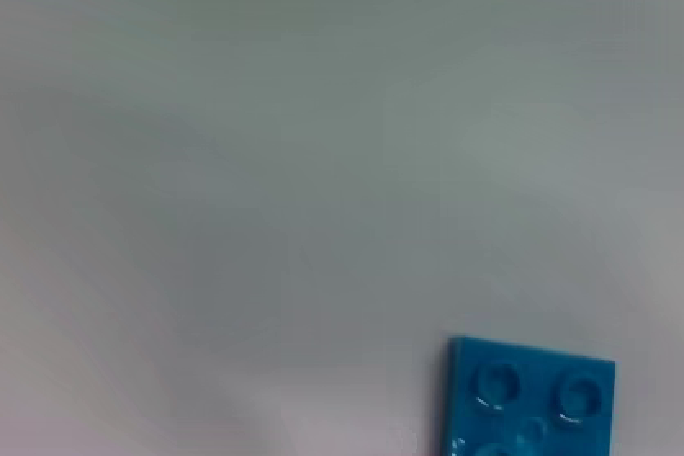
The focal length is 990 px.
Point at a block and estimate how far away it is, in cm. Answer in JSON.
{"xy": [527, 407], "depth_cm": 20.0}
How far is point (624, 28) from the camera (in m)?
0.230
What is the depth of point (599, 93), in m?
0.225
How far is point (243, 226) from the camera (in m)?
0.213
